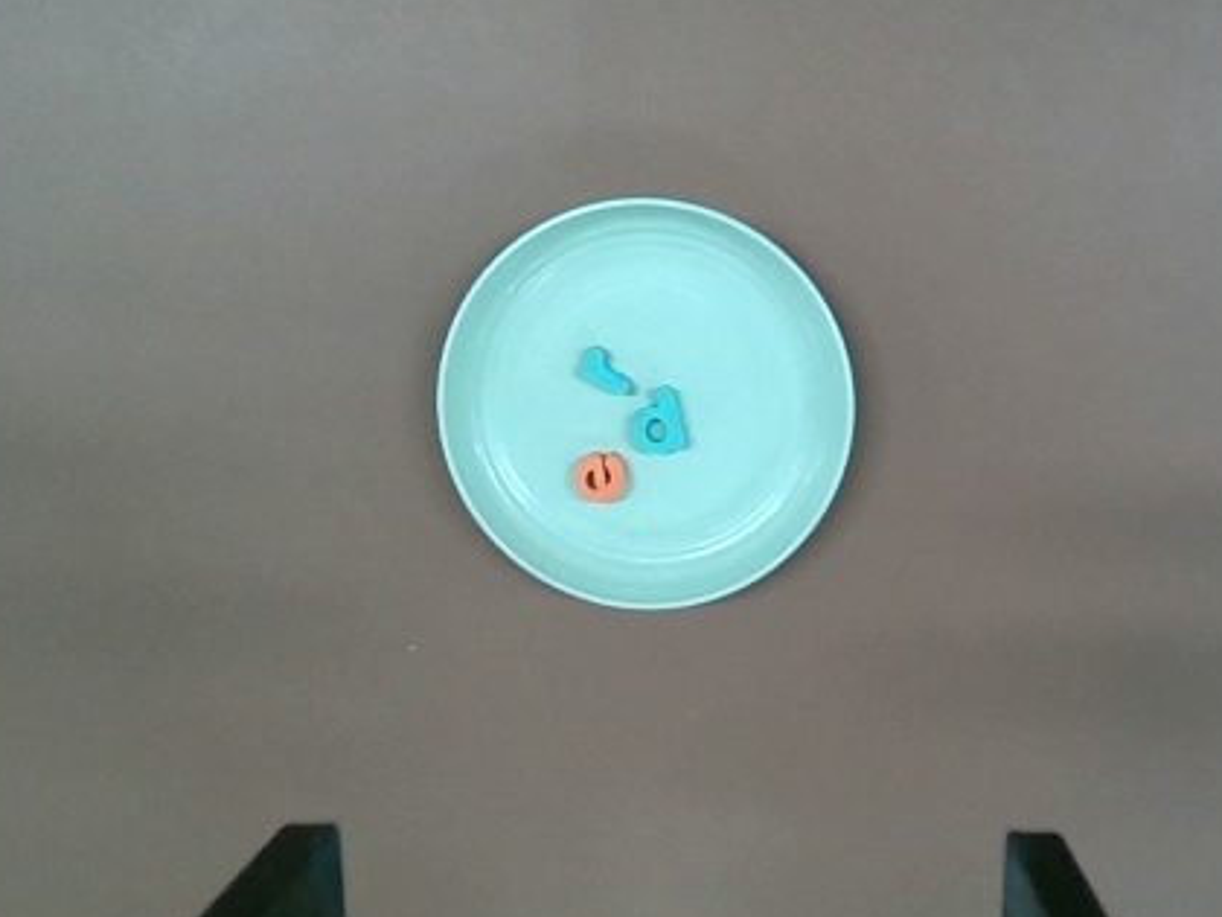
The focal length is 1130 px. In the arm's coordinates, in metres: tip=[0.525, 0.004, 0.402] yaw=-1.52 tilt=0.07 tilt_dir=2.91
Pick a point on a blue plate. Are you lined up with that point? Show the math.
Blue plate: at (723, 342)
Where the gripper would land: (744, 418)
Error right in the picture ≈ -0.009 m
Error up in the picture ≈ 0.039 m
Picture right, in the arm's axes = (cos(yaw), sin(yaw)) = (cos(-1.52), sin(-1.52)) = (0.051, -0.999)
Picture up, in the arm's axes = (-sin(yaw), cos(yaw)) = (0.999, 0.051)
Move = error right × picture right + error up × picture up = -0.009 × (0.051, -0.999) + 0.039 × (0.999, 0.051) = (0.039, 0.011) m
Goal = tip + move = (0.525, 0.004) + (0.039, 0.011) = (0.564, 0.015) m
Length of the move = √(0.039² + 0.011²) = 0.041 m
Lined up (within 0.02 m)? 0.041 ≥ 0.02, so no
